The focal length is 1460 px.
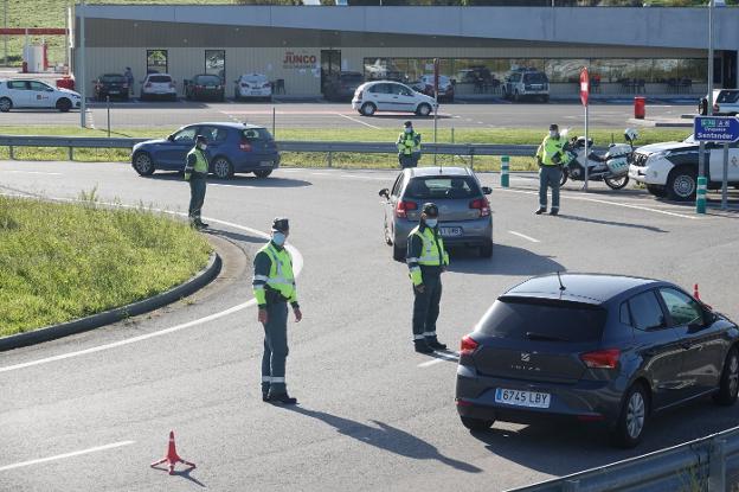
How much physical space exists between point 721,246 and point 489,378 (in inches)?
546

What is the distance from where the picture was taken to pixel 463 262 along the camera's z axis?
76.8ft

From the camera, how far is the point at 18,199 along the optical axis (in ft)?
93.6

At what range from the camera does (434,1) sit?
78812 millimetres

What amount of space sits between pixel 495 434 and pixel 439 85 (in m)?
59.1

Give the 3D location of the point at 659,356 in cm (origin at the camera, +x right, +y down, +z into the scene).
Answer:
(248, 94, 1248)

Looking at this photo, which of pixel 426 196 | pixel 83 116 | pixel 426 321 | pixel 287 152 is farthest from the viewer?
pixel 83 116

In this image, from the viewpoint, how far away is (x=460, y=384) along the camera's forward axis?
488 inches

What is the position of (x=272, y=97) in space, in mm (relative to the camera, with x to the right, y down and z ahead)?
(-4979, -7636, 75062)

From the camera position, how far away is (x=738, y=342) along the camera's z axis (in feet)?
45.9

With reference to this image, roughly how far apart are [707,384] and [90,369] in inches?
253

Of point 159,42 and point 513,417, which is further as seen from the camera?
point 159,42

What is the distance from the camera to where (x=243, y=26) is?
76812 millimetres

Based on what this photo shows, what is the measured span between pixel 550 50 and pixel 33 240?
59.7 meters

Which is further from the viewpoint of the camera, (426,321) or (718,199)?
(718,199)

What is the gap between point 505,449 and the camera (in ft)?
39.9

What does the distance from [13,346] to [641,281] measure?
24.8 ft

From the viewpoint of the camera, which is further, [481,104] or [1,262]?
[481,104]

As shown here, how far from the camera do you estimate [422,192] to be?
77.6 feet

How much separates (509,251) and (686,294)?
36.4 feet

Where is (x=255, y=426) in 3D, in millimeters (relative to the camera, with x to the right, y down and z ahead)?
(-1012, 1595, 12891)

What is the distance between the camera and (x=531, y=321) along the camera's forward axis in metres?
12.2

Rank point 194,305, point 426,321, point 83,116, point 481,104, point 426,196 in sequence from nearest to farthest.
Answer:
point 426,321
point 194,305
point 426,196
point 83,116
point 481,104
